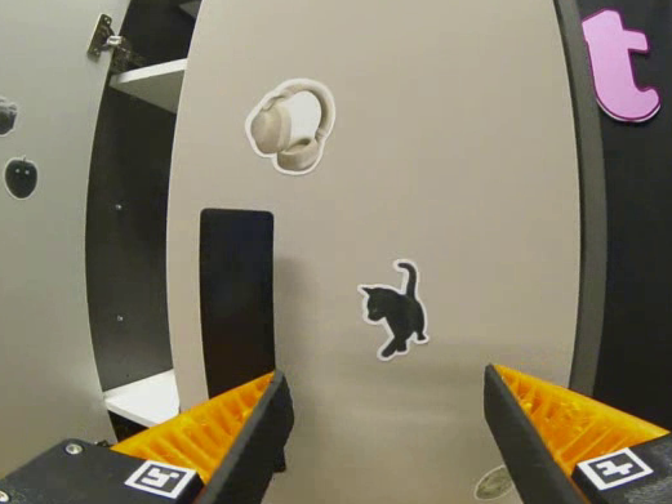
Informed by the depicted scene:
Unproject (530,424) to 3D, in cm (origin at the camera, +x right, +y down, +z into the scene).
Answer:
(5.6, 6.4, 10.6)

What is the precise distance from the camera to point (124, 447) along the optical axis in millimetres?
94

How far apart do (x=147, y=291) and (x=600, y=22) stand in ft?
3.339

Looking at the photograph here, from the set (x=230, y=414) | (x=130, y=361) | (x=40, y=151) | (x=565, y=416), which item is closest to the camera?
(x=565, y=416)

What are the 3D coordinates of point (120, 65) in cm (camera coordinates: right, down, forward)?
(-29.4, -25.8, 43.2)

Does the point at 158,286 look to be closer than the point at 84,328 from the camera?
No

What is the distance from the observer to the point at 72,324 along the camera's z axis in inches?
15.77

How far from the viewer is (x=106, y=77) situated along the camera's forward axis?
413 mm

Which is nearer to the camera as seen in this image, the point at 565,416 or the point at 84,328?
the point at 565,416

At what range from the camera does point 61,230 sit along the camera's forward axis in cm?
38.4

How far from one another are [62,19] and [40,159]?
182 millimetres

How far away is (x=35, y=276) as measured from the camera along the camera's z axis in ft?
1.145

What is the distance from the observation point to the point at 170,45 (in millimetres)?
512

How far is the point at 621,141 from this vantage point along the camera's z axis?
602 millimetres

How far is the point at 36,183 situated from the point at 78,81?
144 mm

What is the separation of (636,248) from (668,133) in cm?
26.5

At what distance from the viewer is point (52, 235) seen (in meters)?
0.372

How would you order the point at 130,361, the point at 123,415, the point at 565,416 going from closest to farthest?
1. the point at 565,416
2. the point at 123,415
3. the point at 130,361

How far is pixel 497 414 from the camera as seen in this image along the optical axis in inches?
5.20

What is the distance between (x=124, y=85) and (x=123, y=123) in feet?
0.188

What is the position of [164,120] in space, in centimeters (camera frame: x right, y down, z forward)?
(-26.4, -21.0, 54.9)

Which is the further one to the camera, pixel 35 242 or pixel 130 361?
pixel 130 361

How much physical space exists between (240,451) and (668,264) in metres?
0.782
